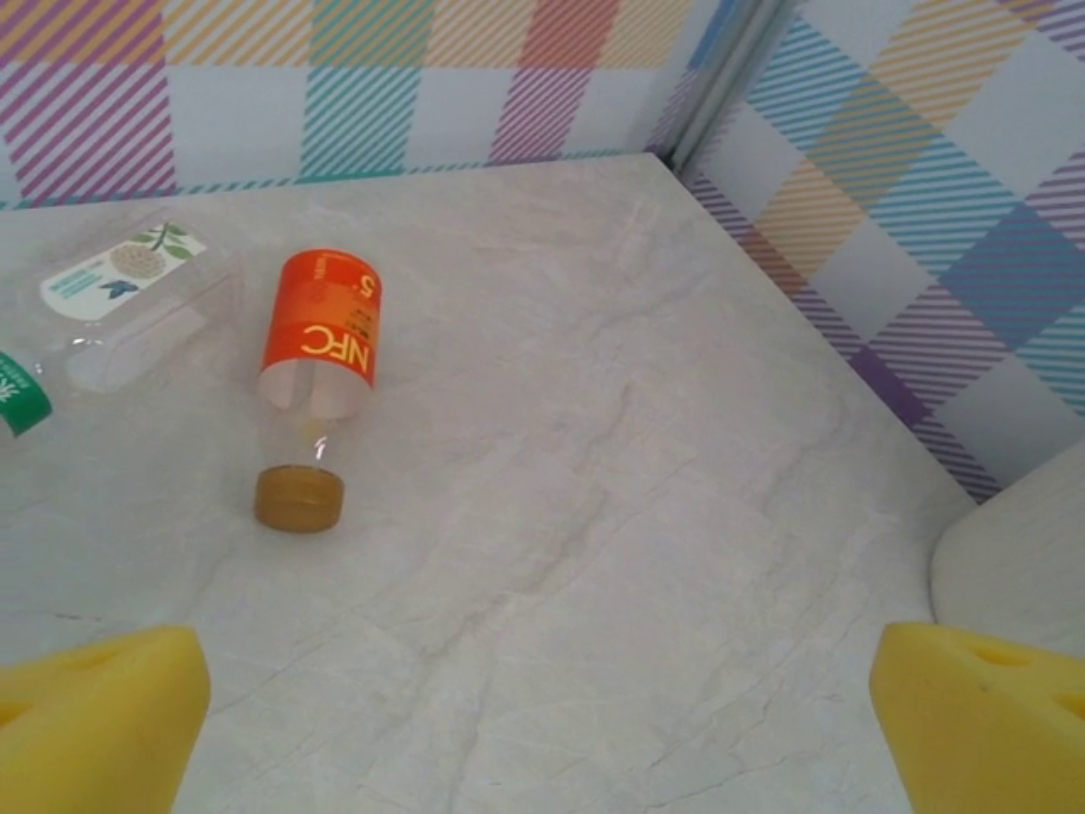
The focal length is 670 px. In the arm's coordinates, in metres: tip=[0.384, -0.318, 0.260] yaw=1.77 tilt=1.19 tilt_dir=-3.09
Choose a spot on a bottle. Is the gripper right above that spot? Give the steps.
Bottle: pixel (317, 373)
Going straight down, the gripper lands: below the picture
Error right in the picture ≈ -0.049 m
Error up in the picture ≈ 0.202 m
Picture right, in the arm's axes = (cos(yaw), sin(yaw)) = (cos(1.77), sin(1.77)) = (-0.198, 0.980)
Picture up, in the arm's axes = (-sin(yaw), cos(yaw)) = (-0.980, -0.198)
Move = error right × picture right + error up × picture up = -0.049 × (-0.198, 0.980) + 0.202 × (-0.980, -0.198) = (-0.188, -0.088) m
Target = tip + move = (0.384, -0.318) + (-0.188, -0.088) = (0.196, -0.406) m
Length of the move = √((-0.188)² + (-0.088)²) = 0.208 m
Lined up (within 0.02 m)? 0.208 ≥ 0.02, so no
